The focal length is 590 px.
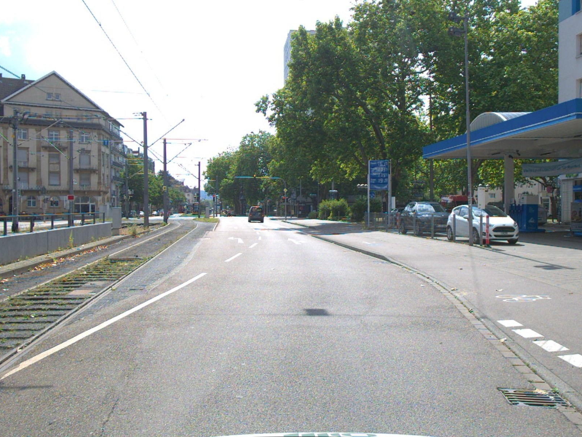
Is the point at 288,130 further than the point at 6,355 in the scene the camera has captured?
Yes

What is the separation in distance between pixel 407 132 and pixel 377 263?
36060 millimetres

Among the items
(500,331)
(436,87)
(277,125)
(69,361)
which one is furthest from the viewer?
(277,125)

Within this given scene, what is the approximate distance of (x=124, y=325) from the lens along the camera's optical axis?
781 cm

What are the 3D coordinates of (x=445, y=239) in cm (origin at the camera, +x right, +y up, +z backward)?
(642, -81, -2439)

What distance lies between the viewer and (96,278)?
12826 millimetres

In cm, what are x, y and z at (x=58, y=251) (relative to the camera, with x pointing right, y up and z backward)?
(-729, -98, -1855)

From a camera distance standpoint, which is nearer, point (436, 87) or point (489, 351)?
point (489, 351)

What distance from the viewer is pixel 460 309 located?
30.8 ft

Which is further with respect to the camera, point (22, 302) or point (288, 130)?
point (288, 130)

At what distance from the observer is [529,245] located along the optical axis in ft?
68.6

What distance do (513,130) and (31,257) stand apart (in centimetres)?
1921

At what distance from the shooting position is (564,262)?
15.0 meters

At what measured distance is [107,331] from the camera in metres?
7.33

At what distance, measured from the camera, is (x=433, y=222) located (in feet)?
84.4

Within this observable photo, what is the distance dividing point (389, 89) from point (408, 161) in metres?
7.05

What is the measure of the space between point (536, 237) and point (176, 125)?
24062mm

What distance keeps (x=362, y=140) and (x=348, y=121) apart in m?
7.35

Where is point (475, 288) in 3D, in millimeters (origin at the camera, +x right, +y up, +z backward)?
(3648, -1308, -11535)

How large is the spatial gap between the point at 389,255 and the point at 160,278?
852 cm

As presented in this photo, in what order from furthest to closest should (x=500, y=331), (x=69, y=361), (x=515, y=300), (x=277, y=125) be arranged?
(x=277, y=125), (x=515, y=300), (x=500, y=331), (x=69, y=361)

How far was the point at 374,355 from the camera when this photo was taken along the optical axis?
251 inches

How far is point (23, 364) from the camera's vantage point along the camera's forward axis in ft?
19.4
